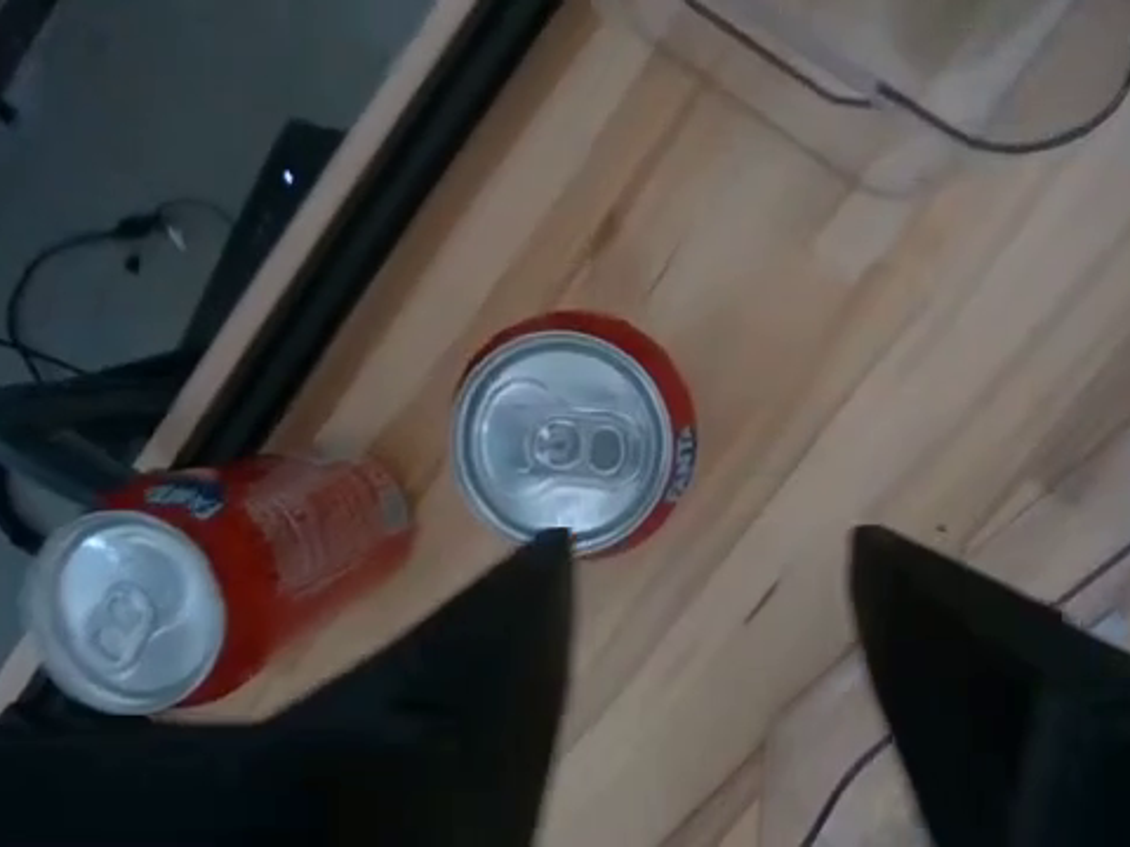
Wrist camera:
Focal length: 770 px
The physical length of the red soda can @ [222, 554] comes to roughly 12.1 cm.
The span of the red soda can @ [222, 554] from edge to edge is 6.0 cm.
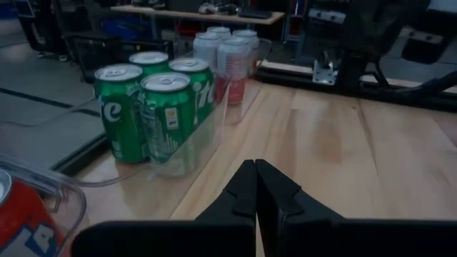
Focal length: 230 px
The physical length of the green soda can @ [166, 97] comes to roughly 12.5 cm.
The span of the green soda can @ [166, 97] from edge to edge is 5.6 cm.
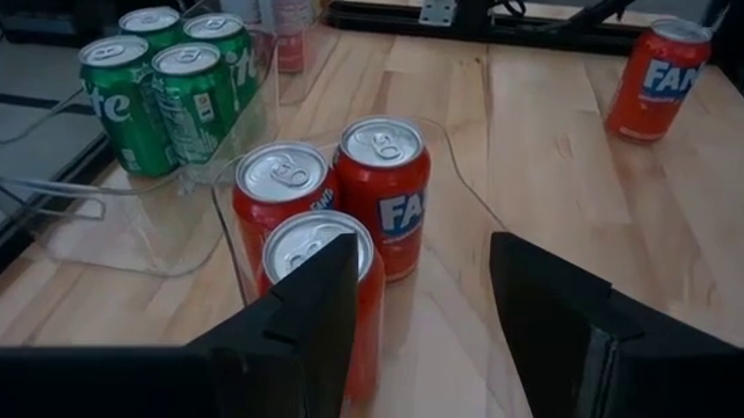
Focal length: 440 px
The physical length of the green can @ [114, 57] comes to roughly 12.6 cm.
